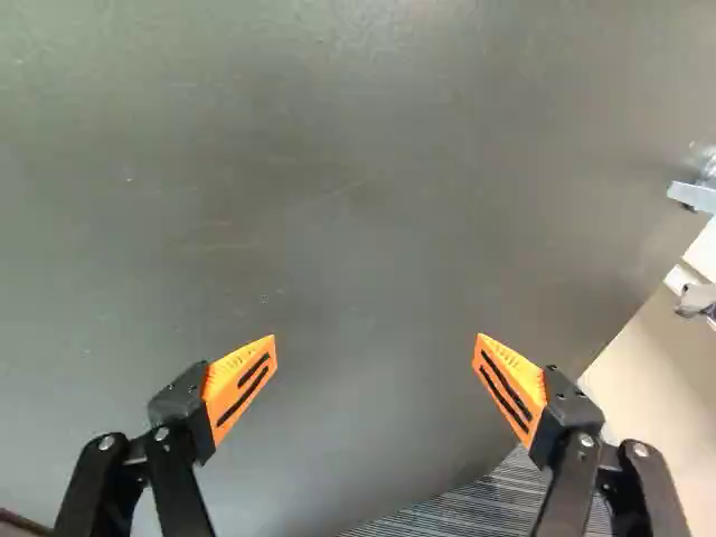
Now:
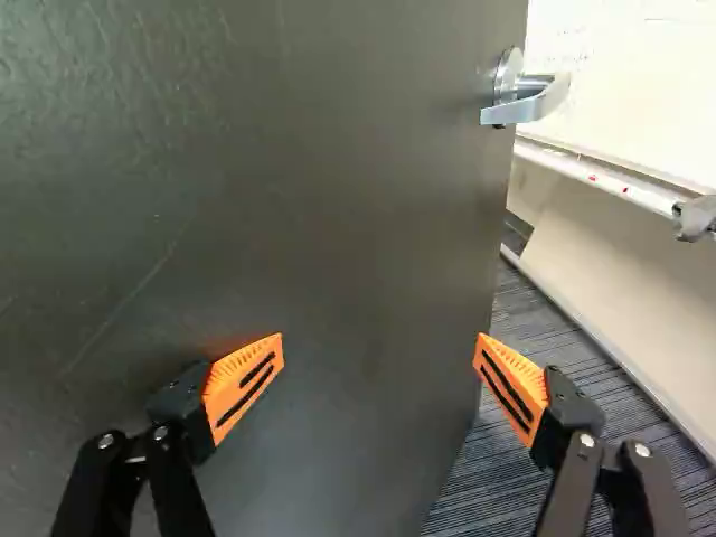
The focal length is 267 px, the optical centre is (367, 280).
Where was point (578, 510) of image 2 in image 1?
on the gripper
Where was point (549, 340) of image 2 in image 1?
hidden
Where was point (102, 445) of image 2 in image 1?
on the gripper
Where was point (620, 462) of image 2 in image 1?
on the gripper
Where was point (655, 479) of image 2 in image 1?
on the gripper
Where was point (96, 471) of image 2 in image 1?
on the gripper
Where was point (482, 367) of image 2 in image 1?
on the gripper
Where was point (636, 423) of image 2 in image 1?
hidden
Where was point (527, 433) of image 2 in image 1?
on the gripper
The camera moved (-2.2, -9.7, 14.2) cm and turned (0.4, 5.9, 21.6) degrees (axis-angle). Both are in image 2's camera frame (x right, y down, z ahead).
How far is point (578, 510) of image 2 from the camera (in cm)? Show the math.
Match in image 1: it moves with the camera, so can't triangulate
Depth by eye ≈ 7.7 cm
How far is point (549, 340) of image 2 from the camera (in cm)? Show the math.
Match in image 1: hidden, so can't triangulate
Depth by eye ≈ 116.0 cm
